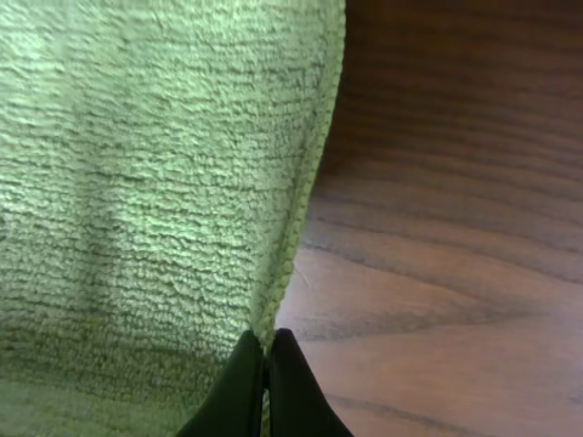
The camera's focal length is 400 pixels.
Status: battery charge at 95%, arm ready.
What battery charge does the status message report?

95%

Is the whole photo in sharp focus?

No, the image looks somewhat soft and blurry in places.

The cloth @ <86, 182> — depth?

Approximately 12.6 cm.

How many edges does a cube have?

12 edges

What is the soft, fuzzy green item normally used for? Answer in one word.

Cleaning

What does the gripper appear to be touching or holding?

Its black tips appear to be at the edge of a green cloth.

